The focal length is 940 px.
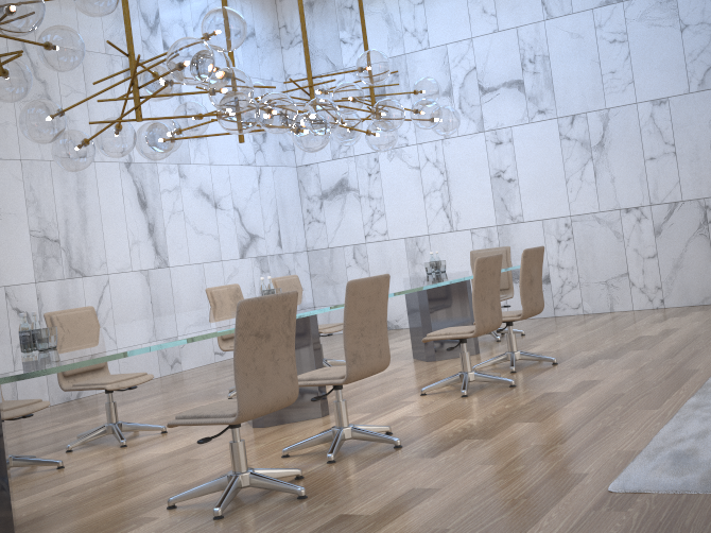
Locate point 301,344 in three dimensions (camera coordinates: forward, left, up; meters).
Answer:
(6.78, 0.38, -0.56)

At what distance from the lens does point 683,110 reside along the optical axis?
11.0 metres

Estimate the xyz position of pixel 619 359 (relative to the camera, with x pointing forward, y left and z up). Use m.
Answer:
(7.72, -2.16, -0.76)

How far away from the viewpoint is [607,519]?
3662mm

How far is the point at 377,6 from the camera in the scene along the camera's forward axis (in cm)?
1295

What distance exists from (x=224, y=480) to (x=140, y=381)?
2.36 metres

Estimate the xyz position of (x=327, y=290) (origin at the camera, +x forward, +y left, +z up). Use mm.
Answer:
(8533, 254, -214)

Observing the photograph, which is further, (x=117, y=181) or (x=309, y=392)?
(x=117, y=181)

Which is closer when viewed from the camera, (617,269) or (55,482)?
(55,482)

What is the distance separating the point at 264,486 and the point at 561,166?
8.10 metres

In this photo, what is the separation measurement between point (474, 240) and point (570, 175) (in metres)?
1.55

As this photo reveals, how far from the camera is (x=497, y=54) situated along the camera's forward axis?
477 inches

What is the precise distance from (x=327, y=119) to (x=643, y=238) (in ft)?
19.5

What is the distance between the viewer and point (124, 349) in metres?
4.38

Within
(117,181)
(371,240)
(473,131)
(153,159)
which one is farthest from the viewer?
(371,240)

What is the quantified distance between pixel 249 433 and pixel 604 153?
6766 millimetres

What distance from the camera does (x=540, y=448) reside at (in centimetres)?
498

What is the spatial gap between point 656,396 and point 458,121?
135 inches

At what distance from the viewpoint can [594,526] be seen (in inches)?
142

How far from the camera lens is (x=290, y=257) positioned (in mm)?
13451

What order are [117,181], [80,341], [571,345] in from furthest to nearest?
1. [117,181]
2. [571,345]
3. [80,341]

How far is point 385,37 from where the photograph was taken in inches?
509

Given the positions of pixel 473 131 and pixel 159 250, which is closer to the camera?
pixel 159 250
